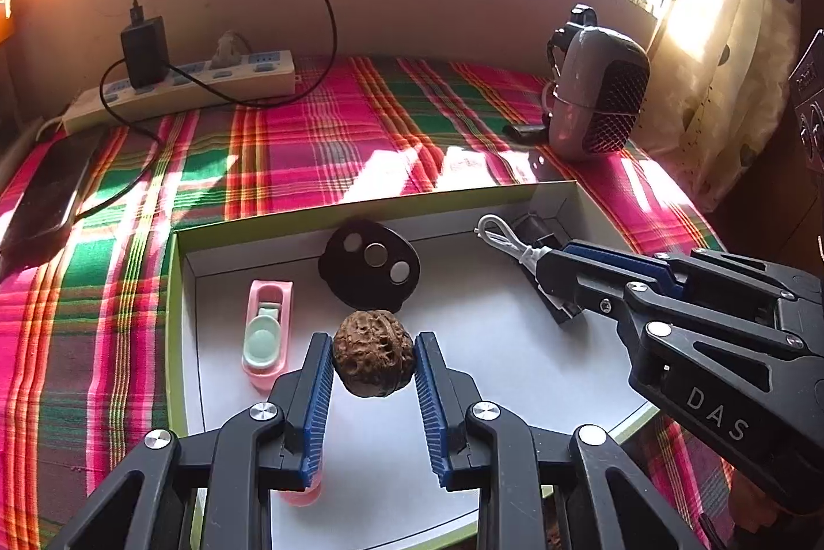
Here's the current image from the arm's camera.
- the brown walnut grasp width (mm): 26
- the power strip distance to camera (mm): 274
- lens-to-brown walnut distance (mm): 104
